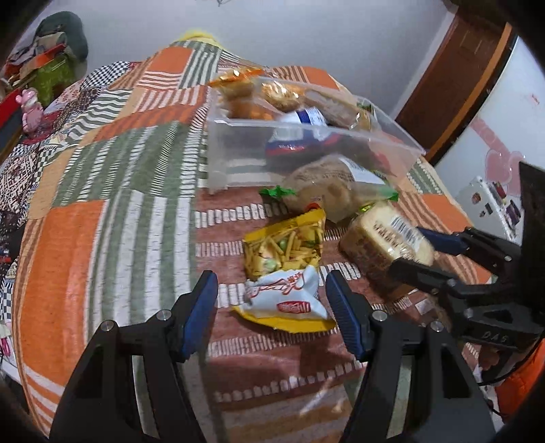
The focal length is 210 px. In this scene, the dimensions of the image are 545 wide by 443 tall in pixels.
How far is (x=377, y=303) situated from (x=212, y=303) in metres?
0.126

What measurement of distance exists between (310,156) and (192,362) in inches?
7.56

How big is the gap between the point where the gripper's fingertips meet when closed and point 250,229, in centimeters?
5.4

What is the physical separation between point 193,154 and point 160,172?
0.153 feet

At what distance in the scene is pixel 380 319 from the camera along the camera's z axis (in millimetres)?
69

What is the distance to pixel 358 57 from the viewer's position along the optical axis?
1.309 metres

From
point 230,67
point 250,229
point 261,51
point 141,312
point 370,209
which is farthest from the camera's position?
point 261,51

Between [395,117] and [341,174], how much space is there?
246.6cm

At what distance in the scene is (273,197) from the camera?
0.645 feet

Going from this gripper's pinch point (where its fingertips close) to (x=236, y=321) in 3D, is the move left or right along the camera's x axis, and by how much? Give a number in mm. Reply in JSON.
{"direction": "left", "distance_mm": 24}

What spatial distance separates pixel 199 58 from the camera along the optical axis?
1.636ft

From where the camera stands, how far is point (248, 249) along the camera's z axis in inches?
5.61

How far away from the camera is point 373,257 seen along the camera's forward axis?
145mm

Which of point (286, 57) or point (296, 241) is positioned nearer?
point (296, 241)

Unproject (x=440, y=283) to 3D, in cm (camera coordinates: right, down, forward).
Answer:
(10.8, 4.0, 9.8)

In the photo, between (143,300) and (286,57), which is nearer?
(143,300)

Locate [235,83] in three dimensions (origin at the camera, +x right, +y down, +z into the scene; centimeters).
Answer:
(-3.6, -13.3, 17.1)

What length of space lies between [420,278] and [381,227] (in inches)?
1.97

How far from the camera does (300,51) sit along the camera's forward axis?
1230 mm

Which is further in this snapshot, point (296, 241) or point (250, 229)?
point (250, 229)

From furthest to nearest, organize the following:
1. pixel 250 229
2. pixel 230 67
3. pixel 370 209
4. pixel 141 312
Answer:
pixel 230 67, pixel 250 229, pixel 370 209, pixel 141 312

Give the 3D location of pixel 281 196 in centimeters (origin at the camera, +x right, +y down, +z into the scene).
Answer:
(0.6, -2.0, 17.1)

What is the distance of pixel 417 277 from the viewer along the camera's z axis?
0.112 m

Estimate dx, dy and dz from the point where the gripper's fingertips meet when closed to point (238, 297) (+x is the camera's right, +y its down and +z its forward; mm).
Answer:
(-24, 20, 9)

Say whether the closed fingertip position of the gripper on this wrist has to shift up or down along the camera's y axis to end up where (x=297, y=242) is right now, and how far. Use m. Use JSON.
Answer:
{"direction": "up", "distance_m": 0.021}

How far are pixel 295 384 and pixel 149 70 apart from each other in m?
0.718

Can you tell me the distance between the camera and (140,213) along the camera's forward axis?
0.161m
